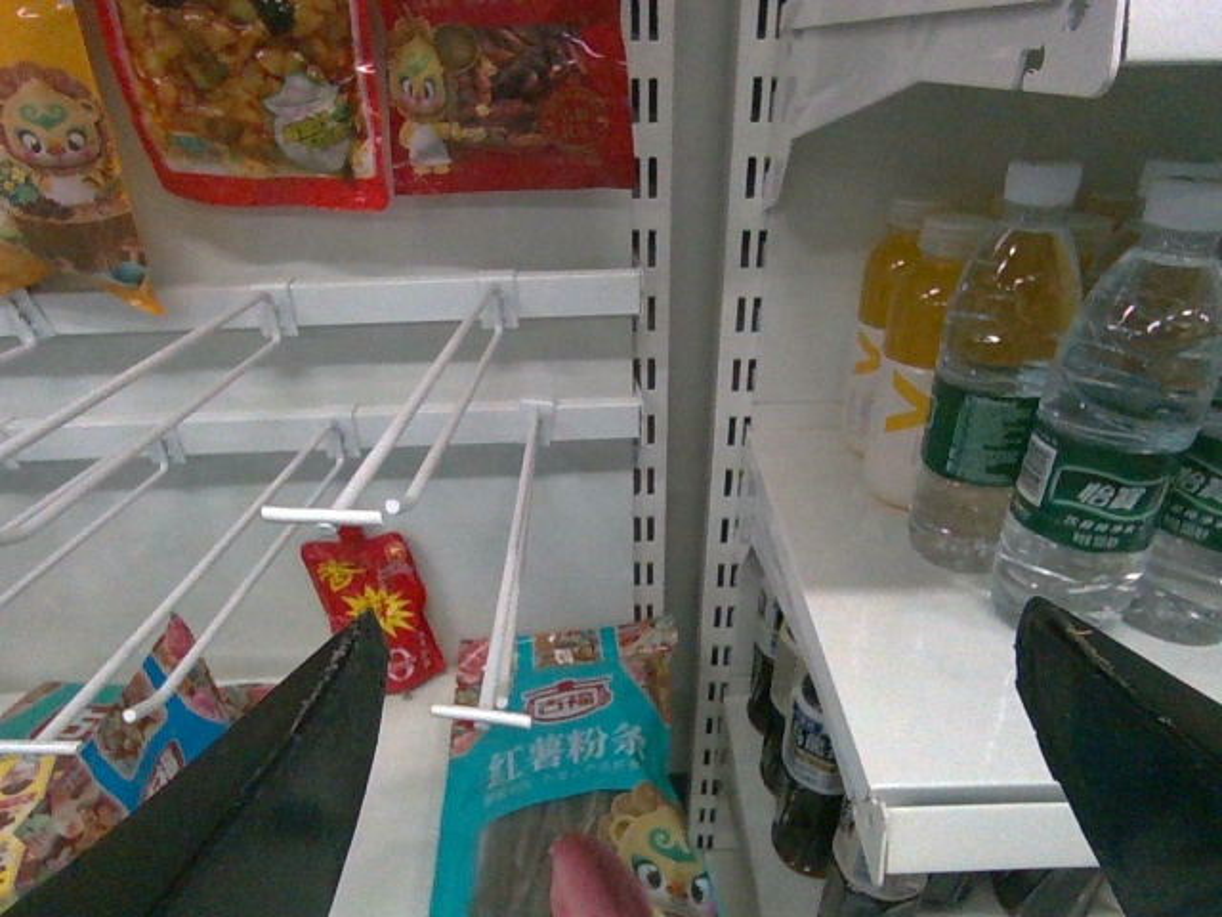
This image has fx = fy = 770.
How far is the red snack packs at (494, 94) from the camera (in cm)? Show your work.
Physical size: about 13.9 cm
Edge pixels: (387, 98), (628, 90)
Apparent size = sqrt((628 - 387)^2 + (98 - 90)^2) = 241 px
Distance from the camera = focal length * physical size / apparent size = 770 * 13.9 / 241 = 44.4 cm
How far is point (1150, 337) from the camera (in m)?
0.32
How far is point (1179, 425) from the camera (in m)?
0.33
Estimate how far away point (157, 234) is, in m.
0.50
